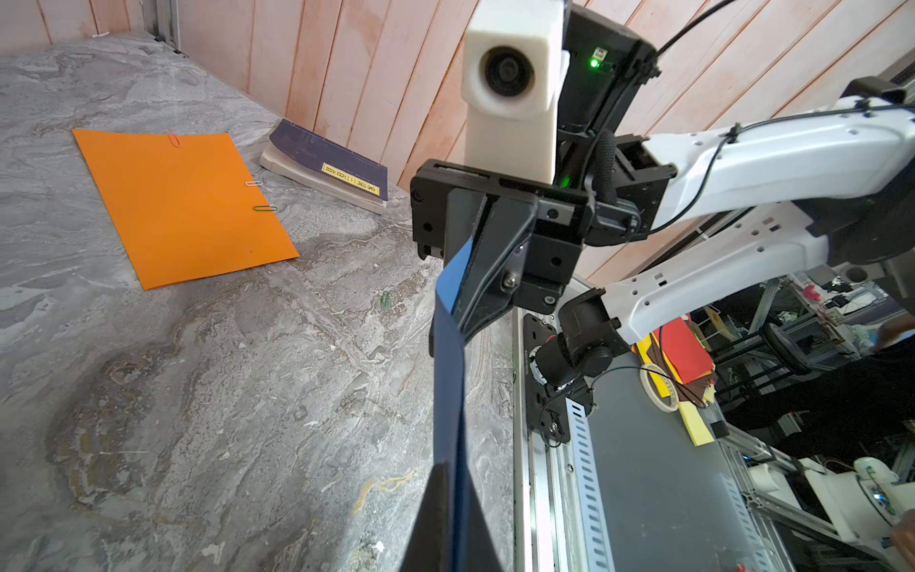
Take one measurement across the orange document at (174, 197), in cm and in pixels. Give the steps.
Real size ≈ 15.8 cm
Edges: (114, 225), (245, 166)
Apparent size = √((245 - 114)² + (225 - 166)²) = 144 px
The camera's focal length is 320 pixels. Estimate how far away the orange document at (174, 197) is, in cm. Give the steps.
Depth = focal length × real size / apparent size = 320 × 15.8 / 144 = 35.1 cm
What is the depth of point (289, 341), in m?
0.33
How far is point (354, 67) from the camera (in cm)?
54.6
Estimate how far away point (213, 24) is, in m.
0.53
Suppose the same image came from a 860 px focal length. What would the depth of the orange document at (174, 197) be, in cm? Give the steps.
Depth = focal length × real size / apparent size = 860 × 15.8 / 144 = 94.4 cm
